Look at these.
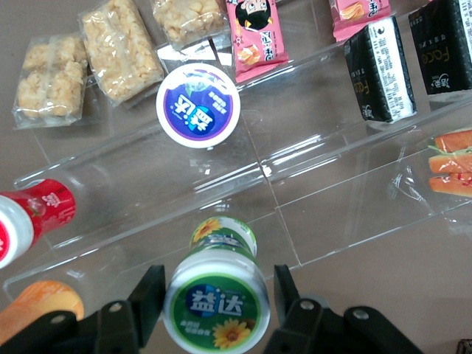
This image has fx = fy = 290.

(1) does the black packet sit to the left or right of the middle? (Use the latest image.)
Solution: Right.
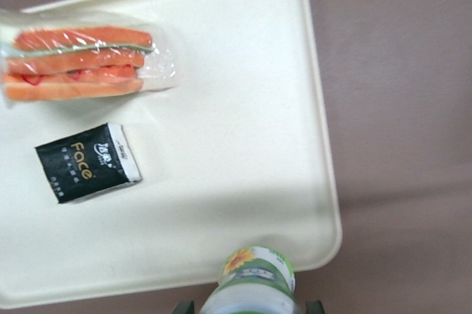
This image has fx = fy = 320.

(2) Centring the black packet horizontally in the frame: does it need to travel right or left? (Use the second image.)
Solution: Right.
